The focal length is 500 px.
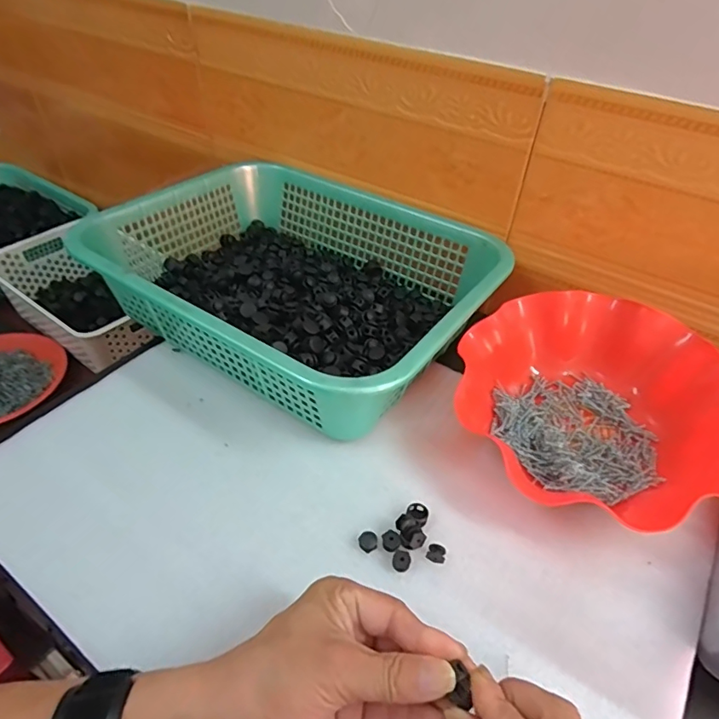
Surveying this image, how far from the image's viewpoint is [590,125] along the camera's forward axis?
445 millimetres

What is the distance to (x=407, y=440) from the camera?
0.453m

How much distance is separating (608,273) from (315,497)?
36.6 cm

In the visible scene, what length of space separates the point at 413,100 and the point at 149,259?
0.343 metres

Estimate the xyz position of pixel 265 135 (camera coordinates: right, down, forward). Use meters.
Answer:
(-0.123, -0.293, 0.660)

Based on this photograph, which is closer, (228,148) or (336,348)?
(336,348)

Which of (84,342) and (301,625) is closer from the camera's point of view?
(301,625)

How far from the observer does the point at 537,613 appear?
0.345 metres

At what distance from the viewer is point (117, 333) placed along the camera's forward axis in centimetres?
73.5

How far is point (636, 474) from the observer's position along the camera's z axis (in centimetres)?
41.7

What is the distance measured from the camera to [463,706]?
0.825ft

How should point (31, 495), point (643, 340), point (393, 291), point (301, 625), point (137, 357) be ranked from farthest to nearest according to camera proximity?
point (393, 291), point (137, 357), point (643, 340), point (31, 495), point (301, 625)

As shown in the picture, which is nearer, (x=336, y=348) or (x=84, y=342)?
(x=336, y=348)

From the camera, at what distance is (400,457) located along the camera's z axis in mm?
440

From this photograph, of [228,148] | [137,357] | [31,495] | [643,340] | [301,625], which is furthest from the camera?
[228,148]

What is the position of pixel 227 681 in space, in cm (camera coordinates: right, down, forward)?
(-6.6, 16.2, 25.4)

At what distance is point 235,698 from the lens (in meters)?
0.248

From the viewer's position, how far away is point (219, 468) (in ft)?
1.406

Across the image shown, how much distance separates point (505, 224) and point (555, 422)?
0.222m

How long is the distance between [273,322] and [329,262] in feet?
0.540

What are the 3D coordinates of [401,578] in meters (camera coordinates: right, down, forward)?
(0.030, 0.158, 0.364)

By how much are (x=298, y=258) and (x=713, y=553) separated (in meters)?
0.504

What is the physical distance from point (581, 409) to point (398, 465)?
0.597 ft
